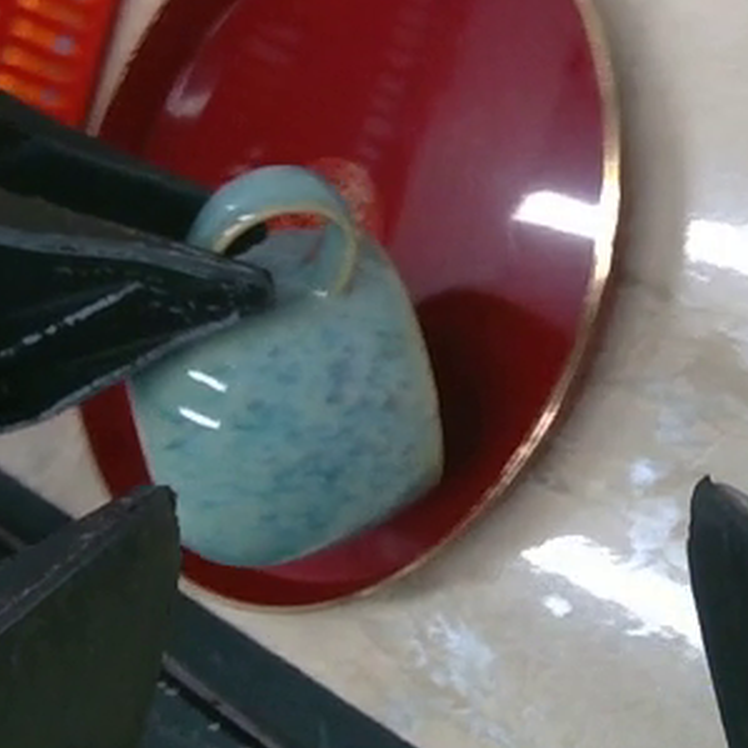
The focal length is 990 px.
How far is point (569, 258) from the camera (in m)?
0.34
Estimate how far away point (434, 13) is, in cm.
38.8
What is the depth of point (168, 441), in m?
0.28
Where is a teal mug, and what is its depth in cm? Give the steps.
Pixel: (288, 429)
Endpoints: (137, 425), (410, 306)
Size in pixels = √((410 - 137)² + (425 - 306)²) = 298 px
True size ≈ 8.7 cm
Depth = focal length × true size / size in pixels = 990 × 8.7 / 298 = 28.9 cm
